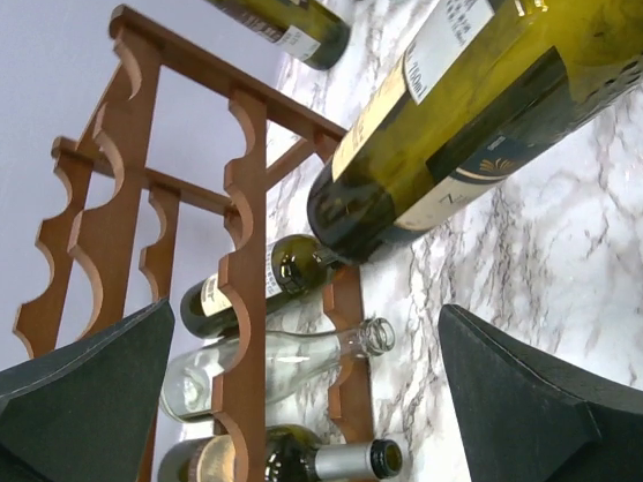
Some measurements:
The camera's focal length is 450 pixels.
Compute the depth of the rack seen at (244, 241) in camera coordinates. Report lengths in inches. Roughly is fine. approx. 15 in
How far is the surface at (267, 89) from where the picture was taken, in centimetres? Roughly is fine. approx. 47 cm
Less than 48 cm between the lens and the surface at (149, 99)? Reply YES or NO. YES
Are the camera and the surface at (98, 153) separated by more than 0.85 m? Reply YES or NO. NO
